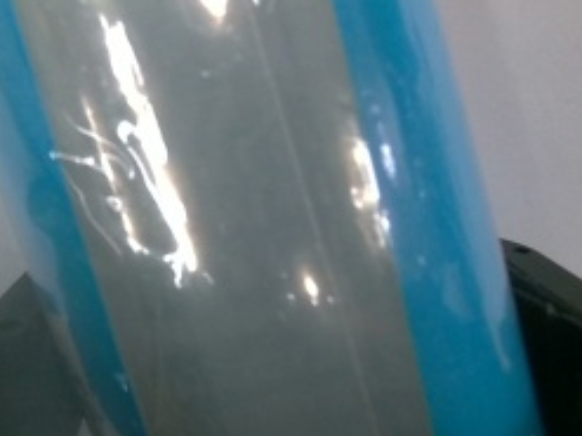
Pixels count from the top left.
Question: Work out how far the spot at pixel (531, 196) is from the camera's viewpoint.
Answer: approximately 10 cm

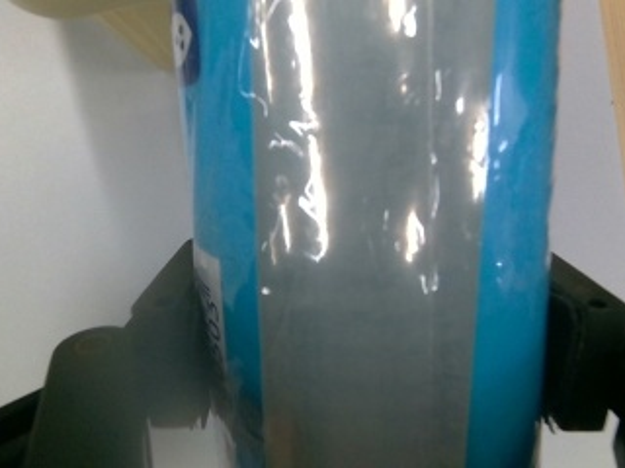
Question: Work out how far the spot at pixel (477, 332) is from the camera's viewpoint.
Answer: approximately 7 cm

